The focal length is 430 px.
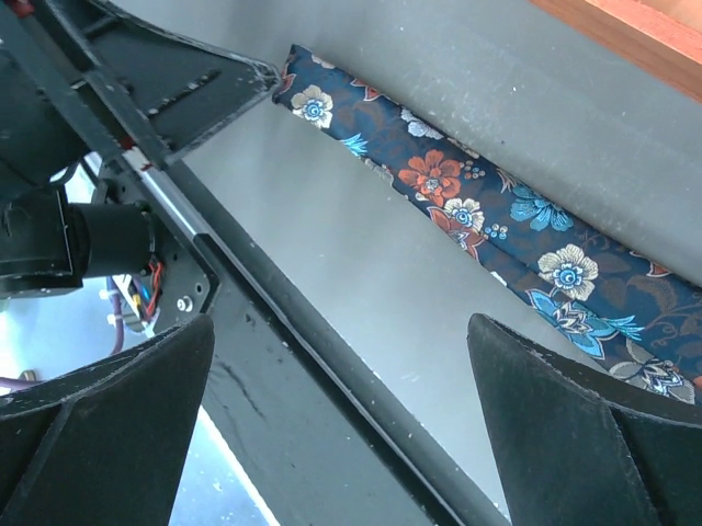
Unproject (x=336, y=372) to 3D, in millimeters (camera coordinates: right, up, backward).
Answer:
(-10, -71, -291)

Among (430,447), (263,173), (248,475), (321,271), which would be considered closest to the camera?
(430,447)

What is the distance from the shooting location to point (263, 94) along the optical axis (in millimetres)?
233

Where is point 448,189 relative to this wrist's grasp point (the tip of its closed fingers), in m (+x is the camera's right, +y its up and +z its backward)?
(0.052, 0.059, -0.065)

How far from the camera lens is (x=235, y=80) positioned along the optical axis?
0.223 m

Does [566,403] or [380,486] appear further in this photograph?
[380,486]

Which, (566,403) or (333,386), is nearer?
(566,403)

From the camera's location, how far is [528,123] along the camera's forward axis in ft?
0.661

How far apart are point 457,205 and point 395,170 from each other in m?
0.039

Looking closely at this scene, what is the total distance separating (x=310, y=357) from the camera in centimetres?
30.2

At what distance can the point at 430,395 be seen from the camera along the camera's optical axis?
0.810 ft

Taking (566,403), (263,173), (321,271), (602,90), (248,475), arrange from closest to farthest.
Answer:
(566,403)
(602,90)
(321,271)
(263,173)
(248,475)

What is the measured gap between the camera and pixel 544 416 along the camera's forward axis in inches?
3.68

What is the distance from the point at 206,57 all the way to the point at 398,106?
0.101 meters

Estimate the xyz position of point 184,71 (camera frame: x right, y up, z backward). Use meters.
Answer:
(-0.082, 0.096, -0.210)

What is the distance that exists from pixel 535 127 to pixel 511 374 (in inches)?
5.34

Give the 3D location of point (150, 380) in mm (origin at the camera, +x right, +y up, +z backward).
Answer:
(-47, -27, -101)

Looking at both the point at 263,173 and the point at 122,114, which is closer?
the point at 122,114

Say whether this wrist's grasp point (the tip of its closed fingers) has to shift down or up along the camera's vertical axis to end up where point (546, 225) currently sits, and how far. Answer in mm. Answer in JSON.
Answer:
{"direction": "up", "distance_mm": 39}

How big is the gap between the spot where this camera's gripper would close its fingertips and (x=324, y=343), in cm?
15.0

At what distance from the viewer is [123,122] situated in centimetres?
19.1

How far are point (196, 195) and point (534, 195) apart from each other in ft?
0.892

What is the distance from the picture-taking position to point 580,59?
0.186 meters

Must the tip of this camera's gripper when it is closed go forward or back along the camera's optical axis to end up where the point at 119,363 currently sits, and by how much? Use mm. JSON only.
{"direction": "back", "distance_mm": 52}

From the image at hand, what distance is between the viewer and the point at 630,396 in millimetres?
81

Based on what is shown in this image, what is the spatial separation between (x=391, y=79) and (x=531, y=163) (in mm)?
93

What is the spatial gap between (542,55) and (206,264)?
272 mm
